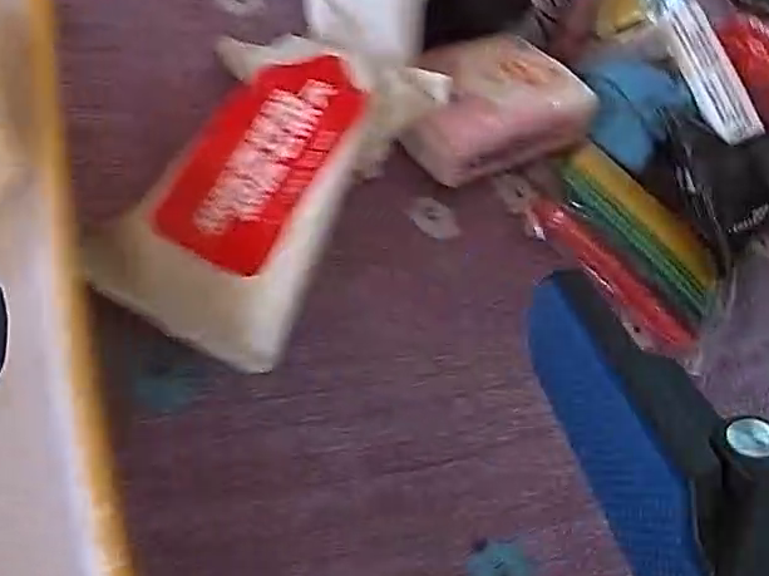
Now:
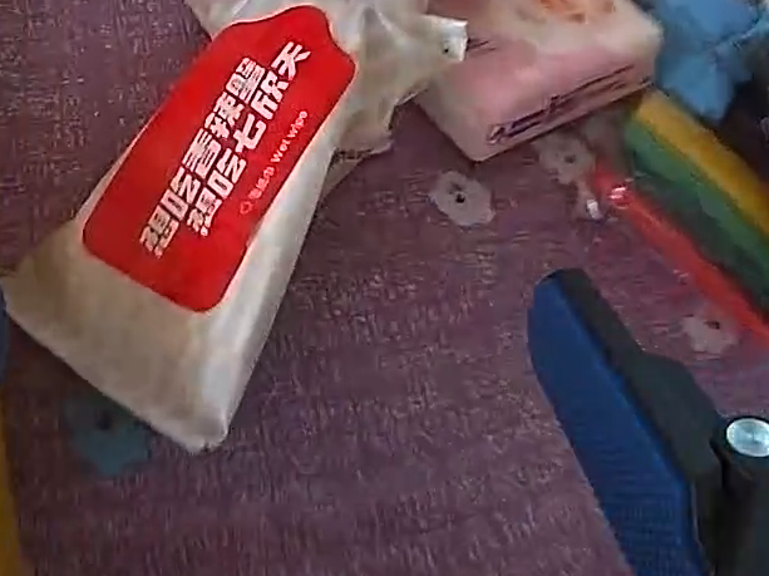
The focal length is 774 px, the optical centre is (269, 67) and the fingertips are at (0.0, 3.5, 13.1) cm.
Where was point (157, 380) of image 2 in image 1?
[213, 329]
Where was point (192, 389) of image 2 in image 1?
[243, 334]
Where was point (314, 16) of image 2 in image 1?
[334, 63]
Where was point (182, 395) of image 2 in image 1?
[235, 339]
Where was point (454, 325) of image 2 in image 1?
[432, 312]
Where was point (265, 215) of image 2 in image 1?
[298, 209]
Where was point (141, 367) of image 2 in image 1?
[200, 317]
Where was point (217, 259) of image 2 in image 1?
[261, 239]
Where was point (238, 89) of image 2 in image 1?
[275, 113]
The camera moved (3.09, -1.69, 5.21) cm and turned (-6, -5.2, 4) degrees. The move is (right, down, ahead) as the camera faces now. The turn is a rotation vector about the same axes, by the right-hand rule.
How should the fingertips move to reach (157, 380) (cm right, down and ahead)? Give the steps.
In image 1: (213, 329)
Lens distortion: large, but it has little effect on this depth
Corrected for the turn = (213, 329) rotated by (6, 5.2, -4) degrees = (299, 242)
Disparity in x = 299 - 157 = 142 px
Pixels from centre = 299 - 269 = 30 px
Depth = (focal length * move right - pixels from centre * move ahead) / disparity = (774 * 3.09 - 30 * 5.21) / 142 = (2391.66 - 156.3) / 142 = 2235.36 / 142 = 15.7 cm
Right of the camera: about -2.4 cm
Down from the camera: about 6.8 cm
From the fingertips = (right, down, depth) - fingertips = (-2.4, 6.8, 15.7) - (0.0, 3.5, 13.1) = (-2.4, 3.3, 2.6) cm
Would closing now pinch that exact spot? no
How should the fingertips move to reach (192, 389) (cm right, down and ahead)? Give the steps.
In image 1: (243, 334)
Lens distortion: large, but it has little effect on this depth
Corrected for the turn = (243, 334) rotated by (6, 5.2, -4) degrees = (328, 245)
Disparity in y = 245 - 389 = -144 px
Pixels from centre = 245 - 67 = 178 px
Depth = (focal length * move down - pixels from centre * move ahead) / disparity = (774 * (-1.69) - 178 * 5.21) / (-144) = (-1308.06 - 927.38) / (-144) = -2235.44 / (-144) = 15.5 cm
Right of the camera: about -1.6 cm
Down from the camera: about 6.9 cm
From the fingertips = (right, down, depth) - fingertips = (-1.6, 6.9, 15.5) - (0.0, 3.5, 13.1) = (-1.6, 3.4, 2.4) cm
Would closing now pinch that exact spot? no
